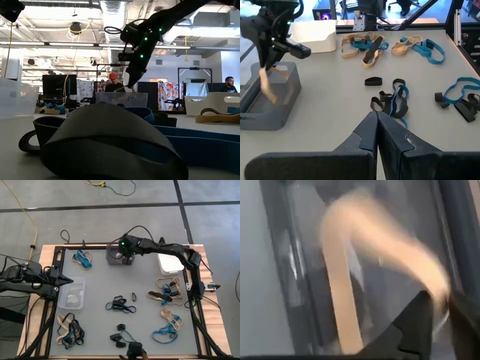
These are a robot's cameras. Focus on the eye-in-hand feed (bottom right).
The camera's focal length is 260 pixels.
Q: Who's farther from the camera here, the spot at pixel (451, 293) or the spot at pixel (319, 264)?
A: My answer is the spot at pixel (319, 264).
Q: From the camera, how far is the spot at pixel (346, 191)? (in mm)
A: Its depth is about 211 millimeters.
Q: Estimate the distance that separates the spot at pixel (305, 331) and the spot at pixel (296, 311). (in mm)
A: Looks like 16 millimeters.
